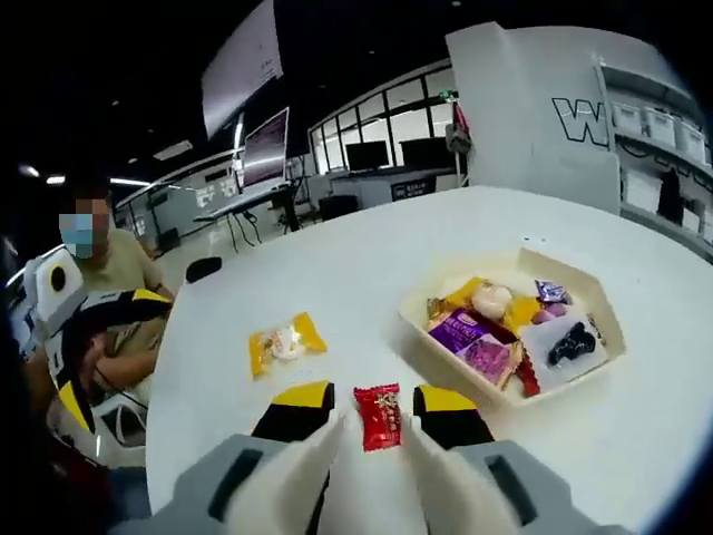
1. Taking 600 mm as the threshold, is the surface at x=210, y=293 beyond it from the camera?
No.
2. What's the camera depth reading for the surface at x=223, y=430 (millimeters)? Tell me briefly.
Somewhere near 128 mm.
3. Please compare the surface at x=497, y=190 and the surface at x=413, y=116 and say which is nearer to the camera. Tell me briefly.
The closer one is the surface at x=497, y=190.
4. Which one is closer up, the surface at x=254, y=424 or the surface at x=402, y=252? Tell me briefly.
The surface at x=254, y=424 is in front.
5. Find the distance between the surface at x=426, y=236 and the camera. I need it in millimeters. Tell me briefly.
I'd estimate 425 mm.
